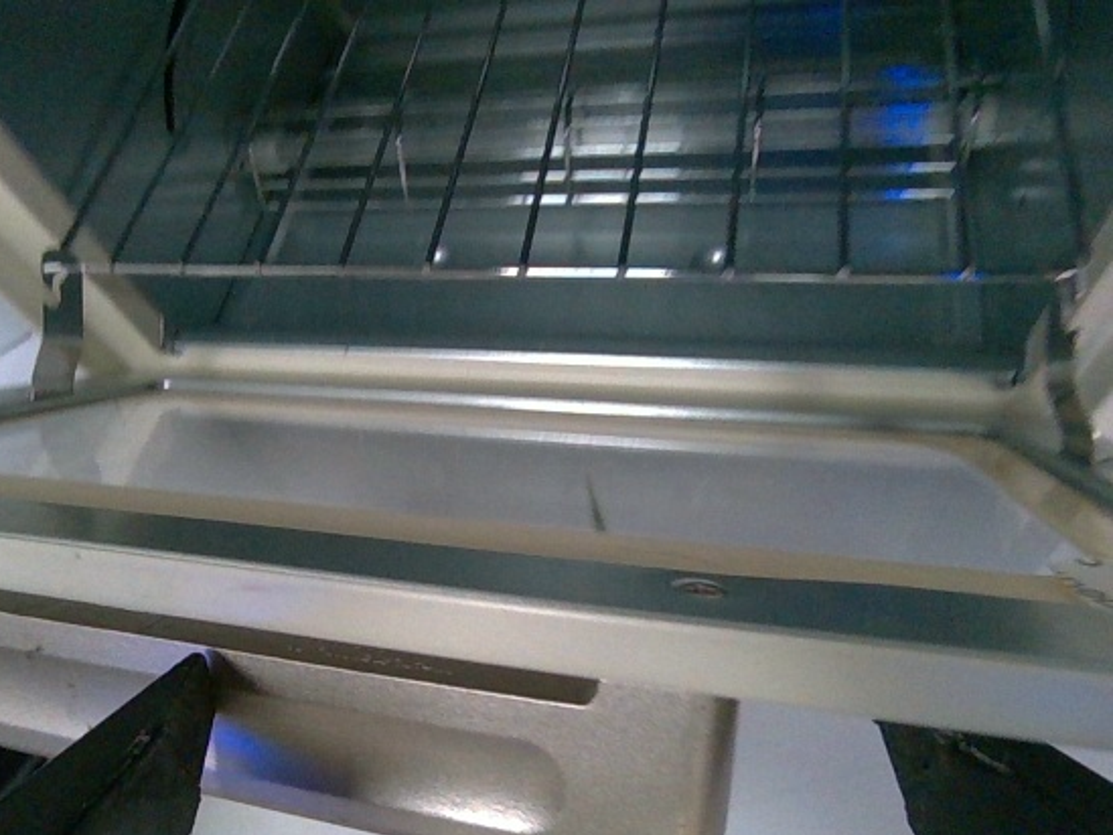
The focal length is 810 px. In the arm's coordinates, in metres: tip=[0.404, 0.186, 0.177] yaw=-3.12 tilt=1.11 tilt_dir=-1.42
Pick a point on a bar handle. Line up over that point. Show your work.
Bar handle: pixel (325, 742)
Spot straight below the gripper: (528, 677)
Gap right in the image ≈ -0.024 m
Gap up in the image ≈ -0.007 m
Image right, in the arm's axes = (cos(yaw), sin(yaw)) = (cos(-3.12), sin(-3.12)) = (-1.000, -0.022)
Image up, in the arm's axes = (-sin(yaw), cos(yaw)) = (0.022, -1.000)
Move = gap right × image right + gap up × image up = -0.024 × (-1.000, -0.022) + (-0.007) × (0.022, -1.000) = (0.024, 0.008) m
New position = tip + move = (0.404, 0.186) + (0.024, 0.008) = (0.428, 0.194) m
Length of the move = √(0.024² + 0.008²) = 0.025 m
Lined up before the move (within 0.02 m)? 0.025 ≥ 0.02, so no
